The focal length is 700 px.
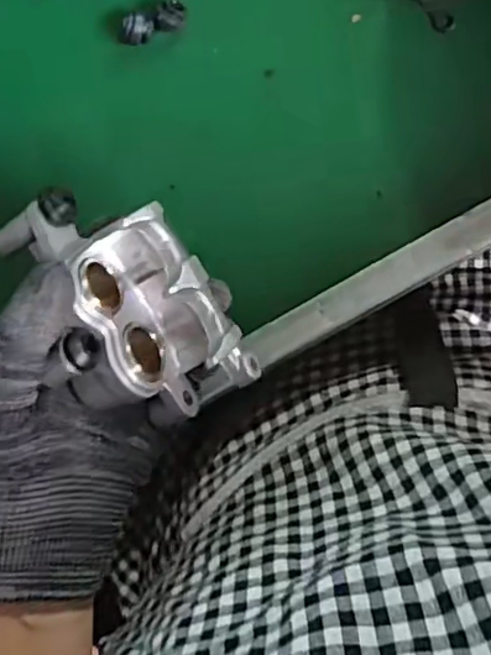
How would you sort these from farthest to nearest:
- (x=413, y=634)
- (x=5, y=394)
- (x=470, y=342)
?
1. (x=470, y=342)
2. (x=5, y=394)
3. (x=413, y=634)

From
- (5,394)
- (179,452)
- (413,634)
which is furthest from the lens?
(179,452)

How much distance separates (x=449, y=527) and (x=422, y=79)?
21.0 centimetres

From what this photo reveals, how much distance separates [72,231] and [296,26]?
0.514 feet

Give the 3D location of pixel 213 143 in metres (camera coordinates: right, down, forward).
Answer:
(-0.017, -0.096, 0.350)

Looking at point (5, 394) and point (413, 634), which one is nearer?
point (413, 634)

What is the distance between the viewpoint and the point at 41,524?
27.3 cm

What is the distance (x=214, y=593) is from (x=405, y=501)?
3.11 inches

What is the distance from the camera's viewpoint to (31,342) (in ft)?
0.84

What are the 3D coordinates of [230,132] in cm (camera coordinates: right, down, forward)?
(-0.8, -10.1, 34.9)

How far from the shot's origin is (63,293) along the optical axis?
261 millimetres

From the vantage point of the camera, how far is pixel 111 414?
0.996 ft

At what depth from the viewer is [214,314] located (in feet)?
0.97

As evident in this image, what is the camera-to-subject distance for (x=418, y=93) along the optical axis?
1.115 feet

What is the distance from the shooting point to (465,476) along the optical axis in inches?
10.54

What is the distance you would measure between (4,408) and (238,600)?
0.349ft

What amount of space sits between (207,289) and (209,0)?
162mm

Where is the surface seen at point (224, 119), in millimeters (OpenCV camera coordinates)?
(-11, -108, 347)

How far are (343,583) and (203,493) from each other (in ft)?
0.55

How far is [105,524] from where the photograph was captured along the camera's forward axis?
0.29m

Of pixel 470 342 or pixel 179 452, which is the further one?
pixel 179 452

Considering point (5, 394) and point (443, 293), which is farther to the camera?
point (443, 293)

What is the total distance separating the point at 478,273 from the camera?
0.47m
